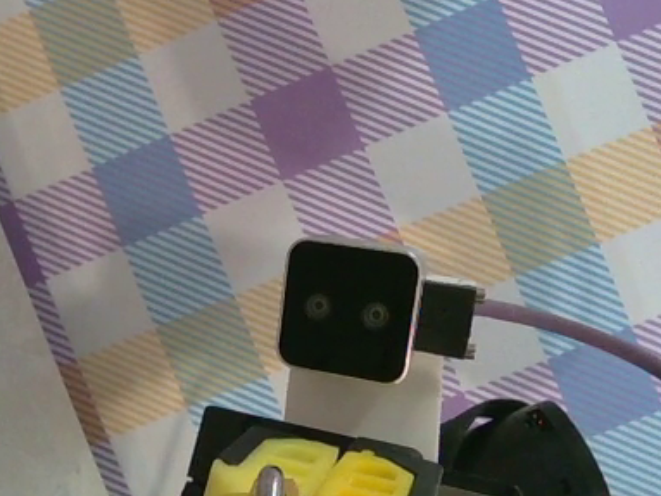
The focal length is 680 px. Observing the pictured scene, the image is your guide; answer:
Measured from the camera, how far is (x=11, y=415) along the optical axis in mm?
466

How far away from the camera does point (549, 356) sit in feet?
2.262

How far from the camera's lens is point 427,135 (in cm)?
69.2

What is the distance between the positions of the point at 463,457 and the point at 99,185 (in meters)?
0.519

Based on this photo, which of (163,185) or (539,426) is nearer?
(539,426)

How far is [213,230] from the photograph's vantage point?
68.2 cm

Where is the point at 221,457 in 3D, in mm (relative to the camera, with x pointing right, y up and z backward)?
(-27, -52, -165)

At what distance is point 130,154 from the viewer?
68.2 cm

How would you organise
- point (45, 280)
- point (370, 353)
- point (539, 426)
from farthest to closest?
point (45, 280) → point (539, 426) → point (370, 353)

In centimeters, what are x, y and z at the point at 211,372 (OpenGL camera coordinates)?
(-12.1, -12.6, -67.5)

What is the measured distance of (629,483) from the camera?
0.689 m

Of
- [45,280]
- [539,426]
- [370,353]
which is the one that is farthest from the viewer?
[45,280]

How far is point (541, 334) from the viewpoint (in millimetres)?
690

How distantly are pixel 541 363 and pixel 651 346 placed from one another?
4.25 inches

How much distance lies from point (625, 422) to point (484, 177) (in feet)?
0.917

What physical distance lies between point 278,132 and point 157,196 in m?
0.138

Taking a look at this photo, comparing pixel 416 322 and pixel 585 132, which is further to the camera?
pixel 585 132

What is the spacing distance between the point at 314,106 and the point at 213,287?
209 millimetres

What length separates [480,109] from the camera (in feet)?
2.279

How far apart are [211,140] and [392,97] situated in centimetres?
18.6

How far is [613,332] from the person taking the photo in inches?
27.22

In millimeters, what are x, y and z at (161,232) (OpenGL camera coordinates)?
(-173, 16, -680)

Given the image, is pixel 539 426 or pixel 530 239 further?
pixel 530 239
